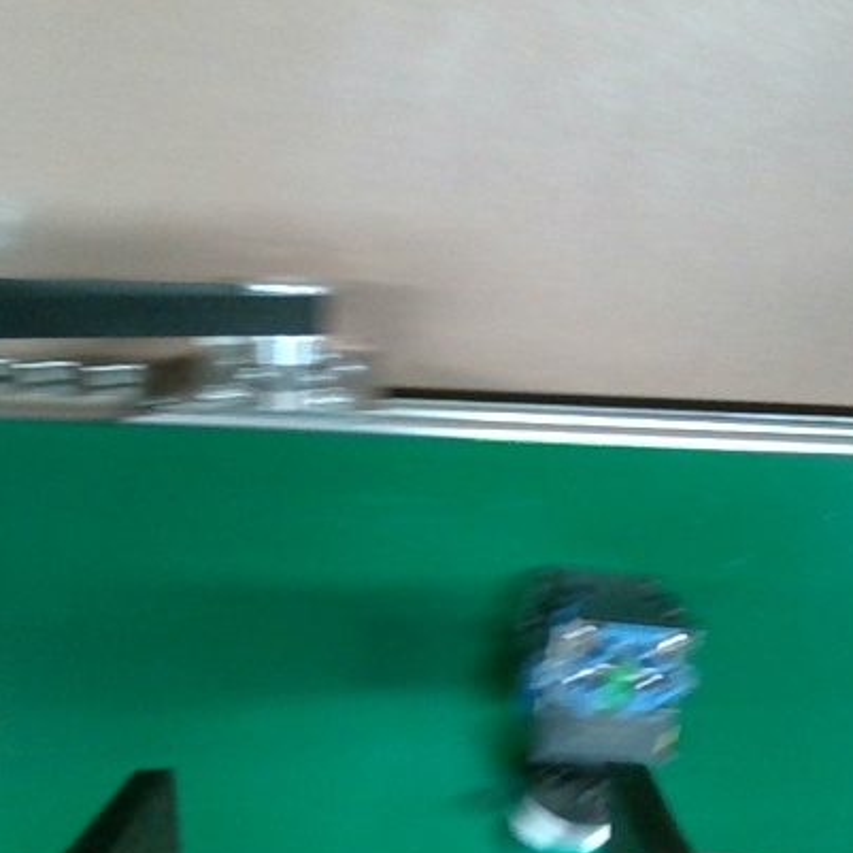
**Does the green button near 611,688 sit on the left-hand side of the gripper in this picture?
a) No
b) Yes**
a) No

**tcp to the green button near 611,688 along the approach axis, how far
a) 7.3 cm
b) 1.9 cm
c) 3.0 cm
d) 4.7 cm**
d) 4.7 cm

